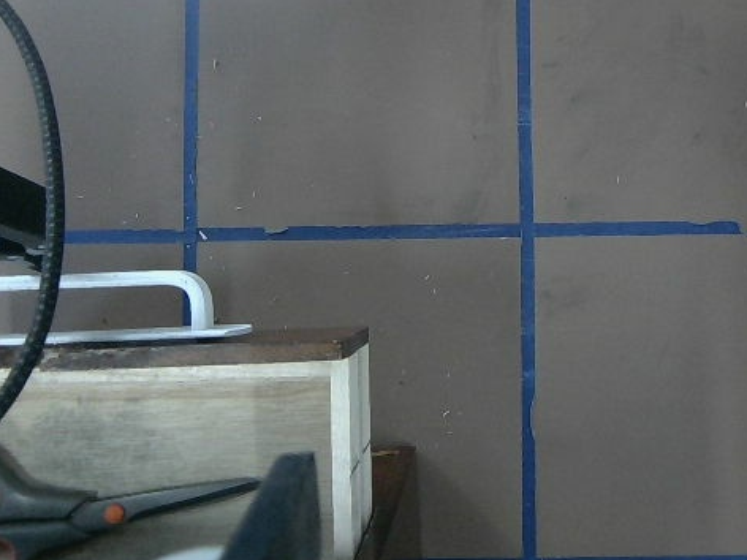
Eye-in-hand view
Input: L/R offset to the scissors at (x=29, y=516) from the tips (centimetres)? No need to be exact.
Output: 23 cm left, roughly.
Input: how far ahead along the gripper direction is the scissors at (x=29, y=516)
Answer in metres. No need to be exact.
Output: Roughly 0.18 m.
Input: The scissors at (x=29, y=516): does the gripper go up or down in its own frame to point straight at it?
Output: It's down in the gripper's frame.
